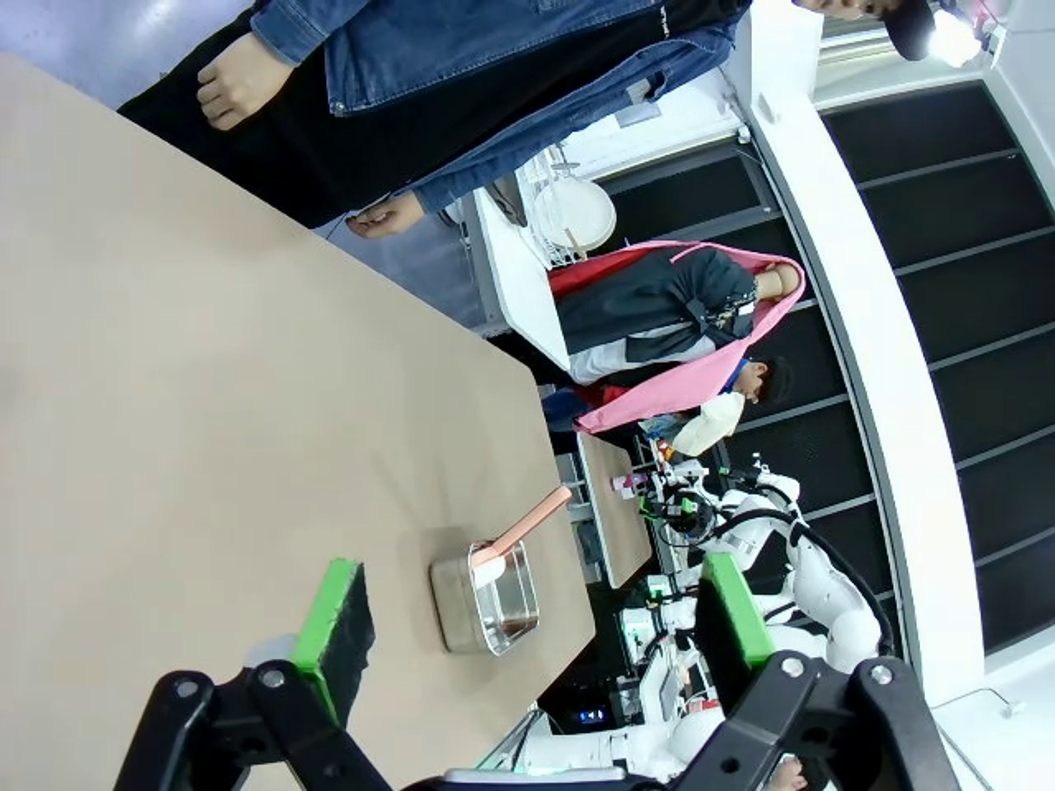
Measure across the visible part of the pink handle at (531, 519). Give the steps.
Actual size ≈ 13.6 cm
Endpoints: (472, 566), (569, 490)
Size in pixels = √((569 − 472)² + (566 − 490)²) = 123 px
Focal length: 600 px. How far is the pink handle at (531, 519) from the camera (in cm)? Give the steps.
Distance = focal length × actual size / size in pixels = 600 × 13.6 / 123 = 66.3 cm
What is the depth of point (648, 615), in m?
2.134
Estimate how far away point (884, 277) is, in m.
4.209
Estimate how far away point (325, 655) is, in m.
0.110
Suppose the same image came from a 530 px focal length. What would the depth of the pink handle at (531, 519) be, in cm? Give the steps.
Distance = focal length × actual size / size in pixels = 530 × 13.6 / 123 = 58.6 cm
